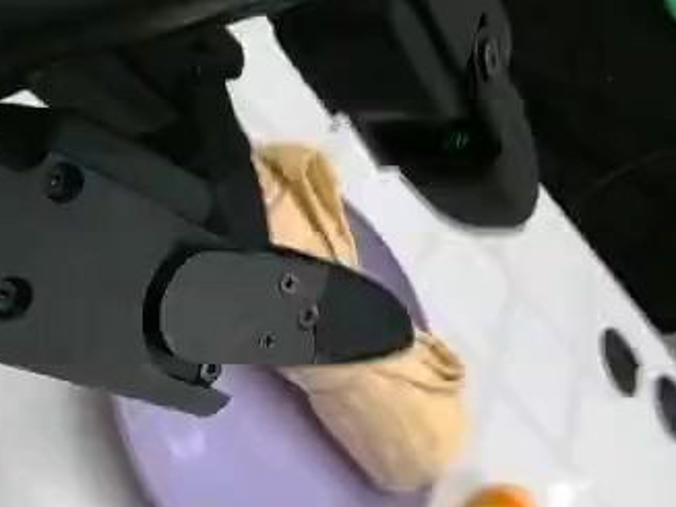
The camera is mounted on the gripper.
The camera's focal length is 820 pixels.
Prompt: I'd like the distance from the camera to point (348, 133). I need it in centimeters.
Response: Approx. 50.8 cm

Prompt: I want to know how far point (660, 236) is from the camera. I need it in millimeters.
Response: Approx. 925 mm

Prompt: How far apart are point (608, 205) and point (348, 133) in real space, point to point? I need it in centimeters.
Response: Approx. 53.1 cm

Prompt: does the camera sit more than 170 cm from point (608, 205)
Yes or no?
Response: No

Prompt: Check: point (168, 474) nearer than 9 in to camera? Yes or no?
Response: No

